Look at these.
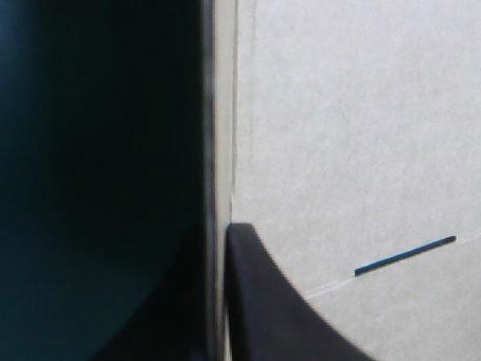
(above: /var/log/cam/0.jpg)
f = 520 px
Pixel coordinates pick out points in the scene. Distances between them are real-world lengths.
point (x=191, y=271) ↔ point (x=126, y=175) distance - 71 millimetres.
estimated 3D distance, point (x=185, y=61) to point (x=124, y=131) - 28 millimetres.
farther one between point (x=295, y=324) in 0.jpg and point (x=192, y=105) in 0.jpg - Point (x=192, y=105) in 0.jpg.
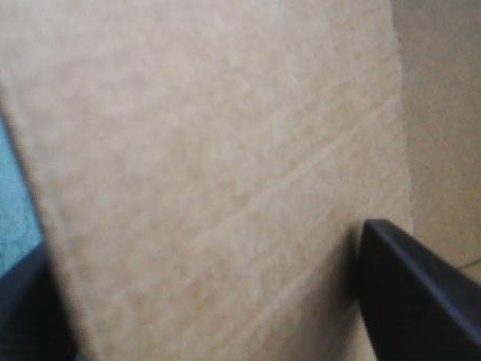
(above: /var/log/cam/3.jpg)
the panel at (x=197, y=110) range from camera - 82 millimetres.
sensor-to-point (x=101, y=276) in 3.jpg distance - 69 millimetres.
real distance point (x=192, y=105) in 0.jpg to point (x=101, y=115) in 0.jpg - 30 millimetres.
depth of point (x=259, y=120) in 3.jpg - 96 millimetres.
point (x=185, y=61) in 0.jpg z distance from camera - 157 millimetres.
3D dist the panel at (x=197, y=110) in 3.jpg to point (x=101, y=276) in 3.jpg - 29 millimetres.
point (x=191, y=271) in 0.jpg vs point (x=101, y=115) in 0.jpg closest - Point (x=191, y=271) in 0.jpg.
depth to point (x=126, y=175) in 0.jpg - 160 millimetres.
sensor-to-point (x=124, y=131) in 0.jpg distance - 155 millimetres.
